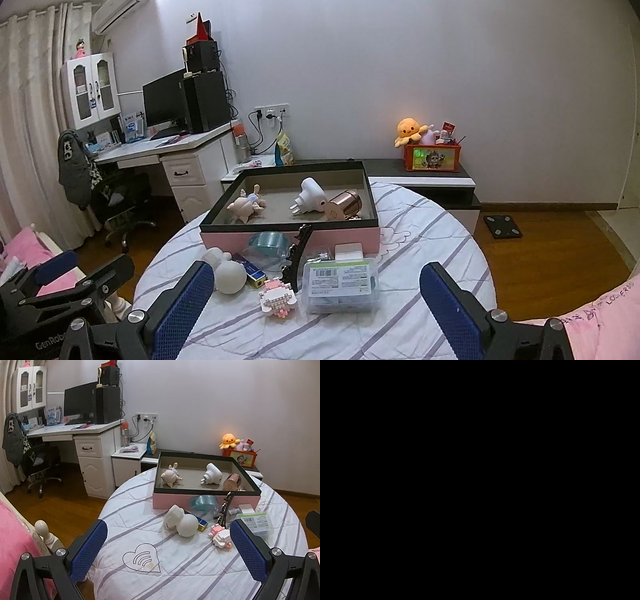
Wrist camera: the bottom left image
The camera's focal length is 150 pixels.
Q1. How far should the jaws open to grab the white plug adapter at (210, 477)?
A1. My estimate is 55 millimeters.

Q2. Could you work out the distance between the striped white cloth at (171, 572) and the white plug adapter at (210, 477)?
A2. 300 millimeters or so.

Q3. Depth to the striped white cloth at (171, 572), please.
A3. Estimated at 210 millimeters.

Q4. From where the camera stands, is the white plug adapter at (210, 477) or the white gourd-shaped toy at (182, 521) closer?
A4. the white gourd-shaped toy

